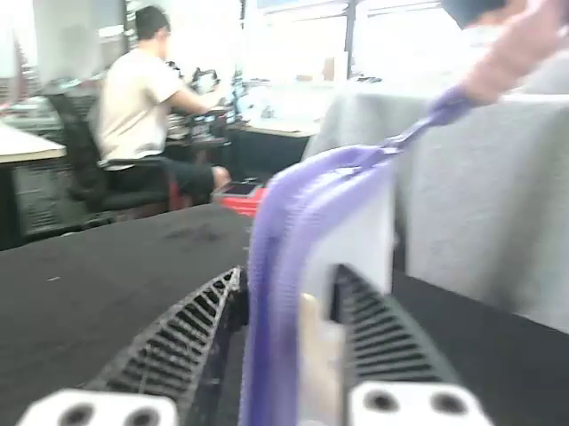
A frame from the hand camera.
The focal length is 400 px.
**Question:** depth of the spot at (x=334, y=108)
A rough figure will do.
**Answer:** About 26 inches from the camera.

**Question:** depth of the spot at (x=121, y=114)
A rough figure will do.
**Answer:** About 73 inches from the camera.

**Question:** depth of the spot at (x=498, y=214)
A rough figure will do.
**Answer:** About 20 inches from the camera.

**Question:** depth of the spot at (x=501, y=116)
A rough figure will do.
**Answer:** About 20 inches from the camera.

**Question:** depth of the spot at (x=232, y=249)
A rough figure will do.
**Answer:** About 23 inches from the camera.

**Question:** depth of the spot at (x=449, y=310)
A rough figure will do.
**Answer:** About 17 inches from the camera.

